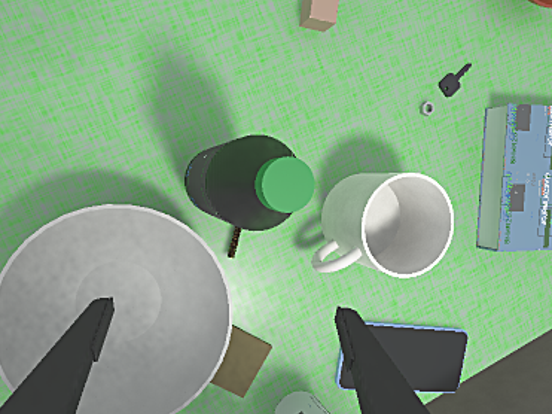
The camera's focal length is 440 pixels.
Guess how far the mug @ column 392, row 224 is from the lens. Measure in m. A rough figure will do.
0.48 m
please estimate depth for the cube @ column 319, row 9
Measure in m. A rough figure will do.
0.41 m
Tell me how far into the scene the tile @ column 241, row 362 sits, measured from the camera. Measure in m. A rough figure will do.
0.43 m
Find how much deeper the nut @ column 430, row 107 is than the bolt @ column 234, row 243 in this image. Measure in m. A rough figure will do.
0.07 m
Is the point at column 418, row 376 nearer than 0.2 m to the camera or not?
no
Which of the bowl @ column 149, row 320 and the bottle @ column 240, row 182 is at the front, depth-wise?
the bottle
How far is the point at column 372, row 69 from me, looking through this camera in m? A rough figure will do.
0.46 m
I'm wondering how far the bottle @ column 240, row 182 is from the nut @ column 430, row 107. Measure in m. A rough figure will do.
0.30 m
